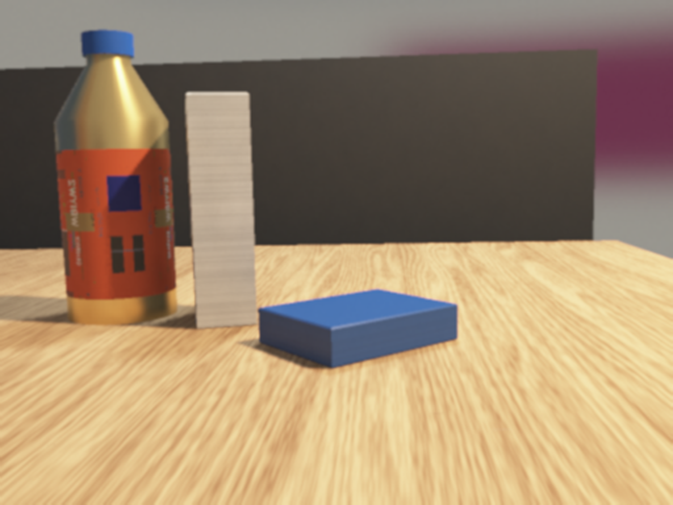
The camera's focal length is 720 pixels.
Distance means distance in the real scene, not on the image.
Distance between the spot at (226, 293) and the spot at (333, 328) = 4 inches
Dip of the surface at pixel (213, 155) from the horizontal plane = 90°
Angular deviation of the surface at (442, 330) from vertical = 0°
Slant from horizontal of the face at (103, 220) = 90°
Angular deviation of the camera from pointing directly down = 83°
